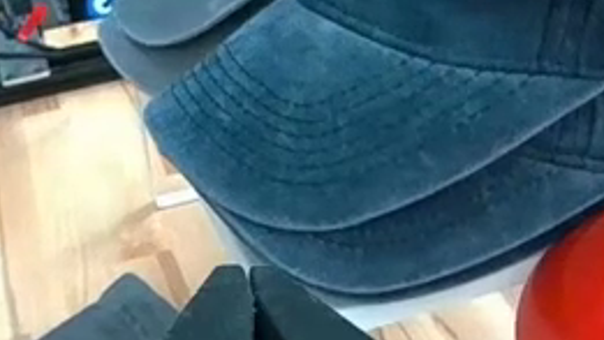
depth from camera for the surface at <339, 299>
around 0.266 m
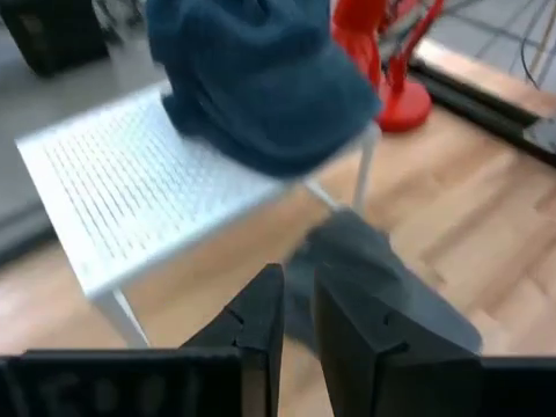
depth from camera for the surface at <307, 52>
around 0.324 m
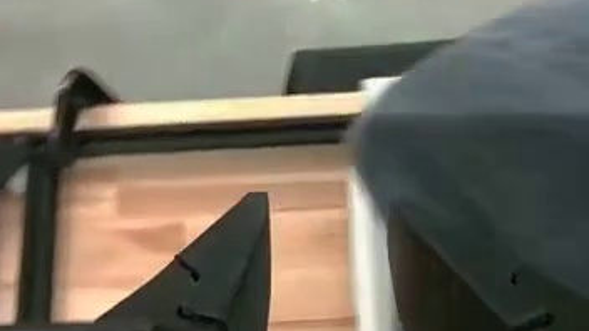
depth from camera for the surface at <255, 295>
around 0.081 m
